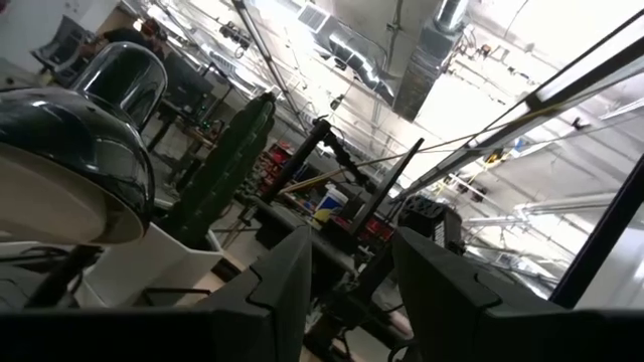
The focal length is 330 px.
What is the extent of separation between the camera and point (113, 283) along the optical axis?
1.305 ft

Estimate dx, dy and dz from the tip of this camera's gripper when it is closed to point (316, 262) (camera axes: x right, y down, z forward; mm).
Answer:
(-37, 232, 930)

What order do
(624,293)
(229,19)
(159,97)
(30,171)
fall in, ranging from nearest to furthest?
(30,171) → (159,97) → (624,293) → (229,19)

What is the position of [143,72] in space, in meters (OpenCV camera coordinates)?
(-0.142, -0.087, 0.254)

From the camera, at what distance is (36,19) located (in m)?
3.85

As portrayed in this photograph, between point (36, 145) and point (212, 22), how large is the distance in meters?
5.60

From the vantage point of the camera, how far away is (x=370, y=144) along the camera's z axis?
17.584ft

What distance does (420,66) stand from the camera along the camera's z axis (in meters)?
3.10

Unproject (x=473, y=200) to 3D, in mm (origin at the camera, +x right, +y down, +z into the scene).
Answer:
(2202, 244, 4814)

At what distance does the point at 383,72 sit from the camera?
3.85 metres

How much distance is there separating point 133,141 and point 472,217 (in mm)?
5202

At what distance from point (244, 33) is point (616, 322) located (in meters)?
5.60

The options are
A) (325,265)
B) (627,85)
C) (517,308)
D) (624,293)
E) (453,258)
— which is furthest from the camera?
(624,293)

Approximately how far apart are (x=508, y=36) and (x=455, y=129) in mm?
1535

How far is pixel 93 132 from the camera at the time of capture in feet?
0.63

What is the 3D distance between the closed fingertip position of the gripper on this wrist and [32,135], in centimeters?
17.5

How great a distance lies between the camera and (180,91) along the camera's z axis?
3.80m

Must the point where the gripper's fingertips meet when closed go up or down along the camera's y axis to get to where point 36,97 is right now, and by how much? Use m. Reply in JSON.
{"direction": "up", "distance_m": 0.069}

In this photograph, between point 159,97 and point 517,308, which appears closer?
point 517,308

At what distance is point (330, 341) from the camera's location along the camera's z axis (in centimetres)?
72.6

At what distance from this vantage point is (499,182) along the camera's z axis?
15.376 feet

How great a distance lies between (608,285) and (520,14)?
289.2cm

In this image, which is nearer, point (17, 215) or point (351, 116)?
point (17, 215)

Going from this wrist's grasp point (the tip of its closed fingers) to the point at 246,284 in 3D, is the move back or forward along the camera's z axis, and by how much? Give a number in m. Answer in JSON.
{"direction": "back", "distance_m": 0.043}

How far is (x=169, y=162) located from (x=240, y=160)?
11.927 ft

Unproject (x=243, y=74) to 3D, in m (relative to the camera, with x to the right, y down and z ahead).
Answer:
(-1.276, -1.704, 5.066)
